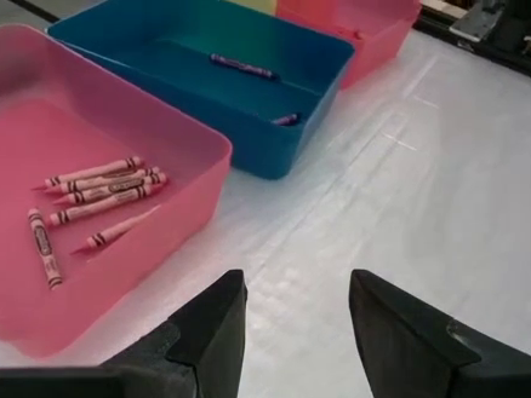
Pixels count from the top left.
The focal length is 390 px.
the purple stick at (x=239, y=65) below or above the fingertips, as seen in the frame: Above.
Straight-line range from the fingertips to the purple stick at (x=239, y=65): 43.3 cm.
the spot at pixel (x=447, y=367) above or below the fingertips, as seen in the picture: Below.
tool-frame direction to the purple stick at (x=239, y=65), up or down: Up.
